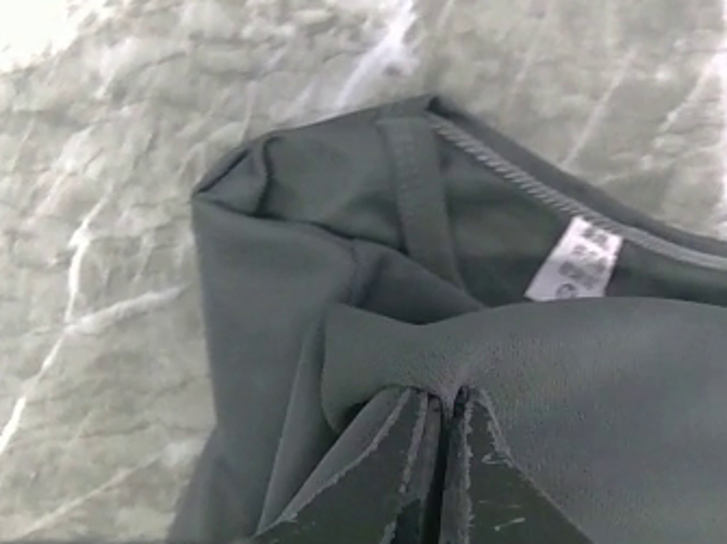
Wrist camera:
what is distance of the spot at pixel (202, 445) to the camera
Give it in cm. No need to be exact. Say it as you would aloud. twenty-four centimetres
what is distance of the spot at pixel (487, 376) to the camera
Give it in cm. No need to be exact. Say it as you would aloud. eighteen centimetres
what is distance of the spot at pixel (615, 419) to the camera
Give it in cm. No need to be exact. Say it as you would aloud. nineteen centimetres
